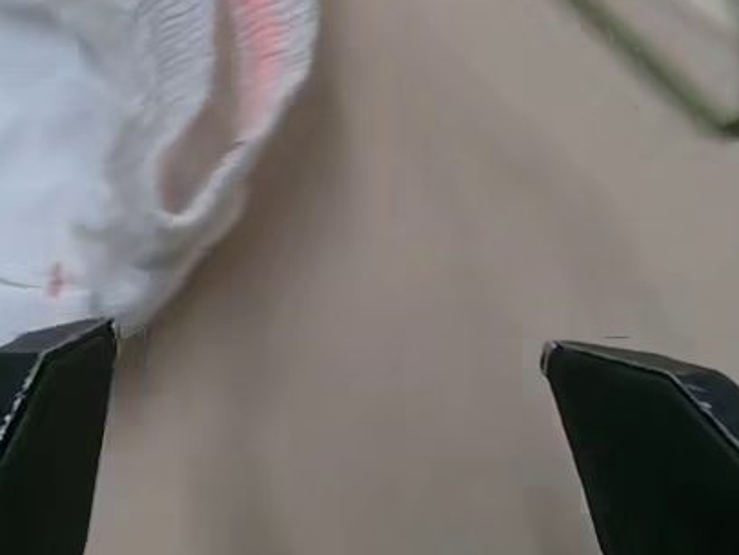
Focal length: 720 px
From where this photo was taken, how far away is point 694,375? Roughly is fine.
8 centimeters
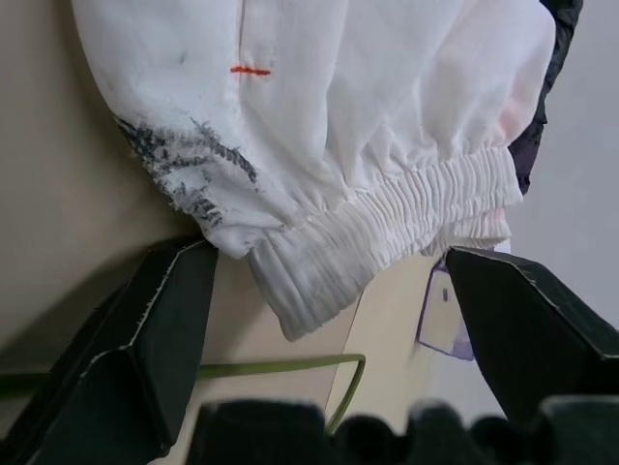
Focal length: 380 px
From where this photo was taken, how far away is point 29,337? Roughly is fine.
7 centimeters
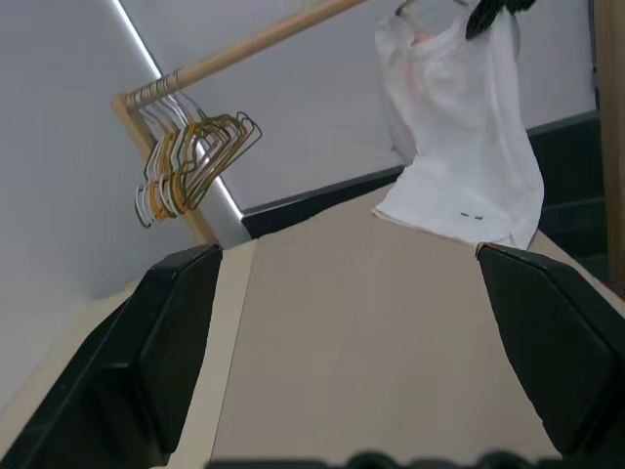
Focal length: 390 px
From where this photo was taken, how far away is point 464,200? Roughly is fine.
56 centimeters
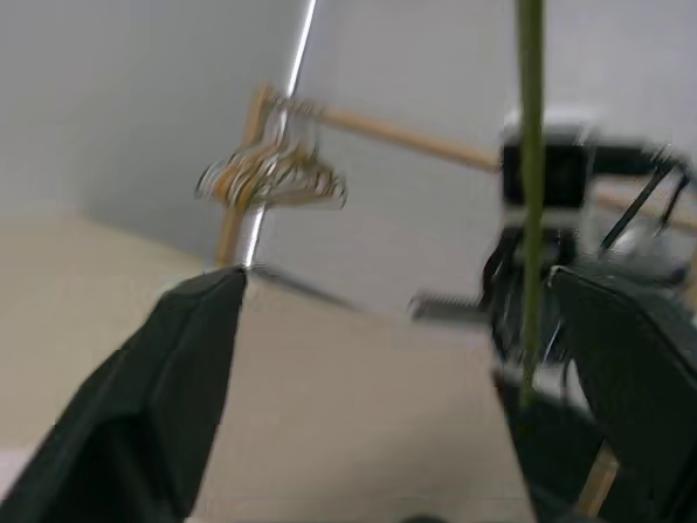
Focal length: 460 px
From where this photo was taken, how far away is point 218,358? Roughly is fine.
8 centimeters
